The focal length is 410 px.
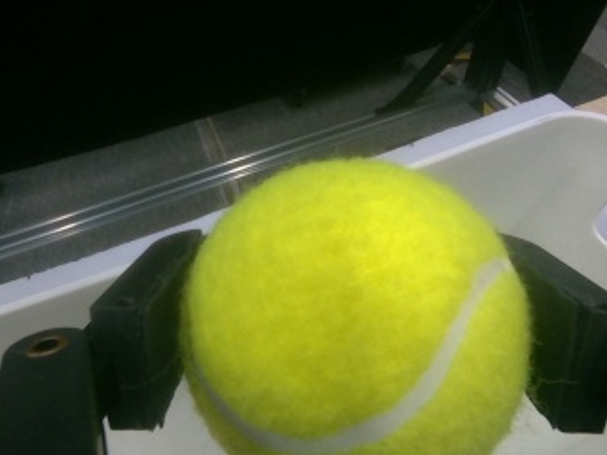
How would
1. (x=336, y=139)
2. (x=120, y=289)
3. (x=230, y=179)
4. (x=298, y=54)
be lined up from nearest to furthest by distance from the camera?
(x=120, y=289)
(x=298, y=54)
(x=230, y=179)
(x=336, y=139)

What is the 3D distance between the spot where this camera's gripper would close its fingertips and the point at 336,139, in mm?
1211

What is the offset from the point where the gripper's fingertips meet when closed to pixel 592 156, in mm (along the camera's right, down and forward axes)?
(102, -34, 45)

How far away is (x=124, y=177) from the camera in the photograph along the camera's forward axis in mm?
1214

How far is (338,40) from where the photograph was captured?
1.092 meters

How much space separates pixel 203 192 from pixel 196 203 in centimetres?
4.2

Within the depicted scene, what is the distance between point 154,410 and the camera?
0.070 metres

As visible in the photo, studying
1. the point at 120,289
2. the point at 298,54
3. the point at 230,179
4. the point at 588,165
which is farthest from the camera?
the point at 230,179

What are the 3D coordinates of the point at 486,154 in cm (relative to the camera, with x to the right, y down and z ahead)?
(6.6, -2.6, 14.9)

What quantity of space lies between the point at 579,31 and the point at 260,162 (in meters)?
0.910

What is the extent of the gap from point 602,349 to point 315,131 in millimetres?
1279

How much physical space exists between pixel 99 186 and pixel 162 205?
0.228 m

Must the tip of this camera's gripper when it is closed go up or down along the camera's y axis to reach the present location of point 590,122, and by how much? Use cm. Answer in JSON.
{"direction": "up", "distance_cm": 4.5}

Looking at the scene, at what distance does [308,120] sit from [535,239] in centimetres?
119.8

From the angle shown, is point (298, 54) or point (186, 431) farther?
point (298, 54)

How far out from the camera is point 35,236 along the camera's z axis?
3.474 ft

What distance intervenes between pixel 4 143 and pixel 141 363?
1.086m

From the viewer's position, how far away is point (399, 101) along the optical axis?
134.9 centimetres

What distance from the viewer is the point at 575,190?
0.552 ft

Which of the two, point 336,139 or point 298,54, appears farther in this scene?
point 336,139

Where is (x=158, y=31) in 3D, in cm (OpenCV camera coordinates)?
(-30.3, -41.0, 85.4)

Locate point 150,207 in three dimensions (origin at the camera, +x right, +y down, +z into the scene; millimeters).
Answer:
(-418, -54, 1126)

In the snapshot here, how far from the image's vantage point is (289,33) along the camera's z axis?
1005 millimetres

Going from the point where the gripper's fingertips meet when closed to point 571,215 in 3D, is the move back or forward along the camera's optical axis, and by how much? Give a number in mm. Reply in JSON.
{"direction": "forward", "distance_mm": 62}

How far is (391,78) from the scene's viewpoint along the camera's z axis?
4.776ft

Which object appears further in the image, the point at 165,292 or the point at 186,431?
the point at 186,431

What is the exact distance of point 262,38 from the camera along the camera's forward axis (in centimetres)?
98.5
